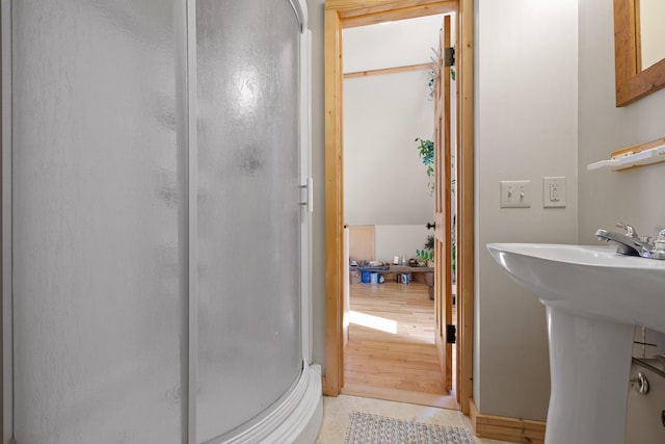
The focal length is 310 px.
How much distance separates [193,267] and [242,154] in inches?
18.0

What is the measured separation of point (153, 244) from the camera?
834 mm

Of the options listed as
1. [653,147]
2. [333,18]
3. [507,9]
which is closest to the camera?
[653,147]

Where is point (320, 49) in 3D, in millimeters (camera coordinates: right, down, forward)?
(-62, -900, 1622)

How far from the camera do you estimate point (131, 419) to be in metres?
0.83

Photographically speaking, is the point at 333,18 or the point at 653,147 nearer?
the point at 653,147

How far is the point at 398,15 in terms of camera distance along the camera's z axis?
62.2 inches

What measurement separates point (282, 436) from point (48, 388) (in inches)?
27.0

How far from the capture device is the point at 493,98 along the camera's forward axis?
1312 millimetres

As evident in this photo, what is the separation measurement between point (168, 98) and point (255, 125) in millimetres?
349

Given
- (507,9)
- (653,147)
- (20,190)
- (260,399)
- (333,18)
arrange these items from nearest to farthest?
(20,190)
(653,147)
(260,399)
(507,9)
(333,18)

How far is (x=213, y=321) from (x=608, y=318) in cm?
102

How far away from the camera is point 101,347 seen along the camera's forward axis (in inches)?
31.1

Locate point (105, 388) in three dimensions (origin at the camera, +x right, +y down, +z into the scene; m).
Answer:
(-0.59, 0.43, 0.81)

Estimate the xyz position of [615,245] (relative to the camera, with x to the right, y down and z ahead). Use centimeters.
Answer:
(94, 8, 104)

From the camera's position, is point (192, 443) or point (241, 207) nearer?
point (192, 443)

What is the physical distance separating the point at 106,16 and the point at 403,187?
3868mm

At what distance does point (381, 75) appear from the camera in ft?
13.7

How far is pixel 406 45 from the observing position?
3535mm

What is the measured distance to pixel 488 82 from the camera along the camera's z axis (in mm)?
1312

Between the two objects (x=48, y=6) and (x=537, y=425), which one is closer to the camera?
(x=48, y=6)

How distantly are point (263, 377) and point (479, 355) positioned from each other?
0.90 m

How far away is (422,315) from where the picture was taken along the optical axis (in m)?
2.84
